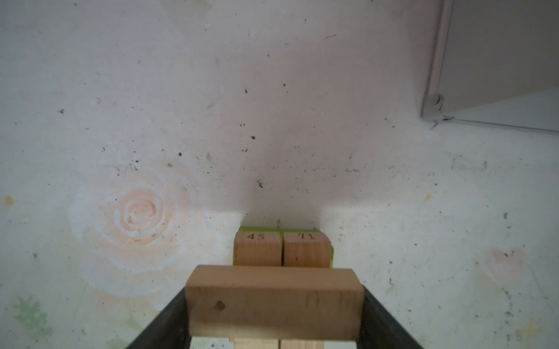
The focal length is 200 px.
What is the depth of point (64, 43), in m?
0.124
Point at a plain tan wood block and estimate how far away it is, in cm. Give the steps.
Location: (245, 302)
Edges: (187, 301), (362, 304)
Size in the image = √((362 - 187)² + (304 - 301)²) = 175 px
Real size ≈ 7.4 cm
Depth = focal length × real size / size in the image = 200 × 7.4 / 175 = 8.5 cm
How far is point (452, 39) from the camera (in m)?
0.122
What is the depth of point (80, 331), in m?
0.149
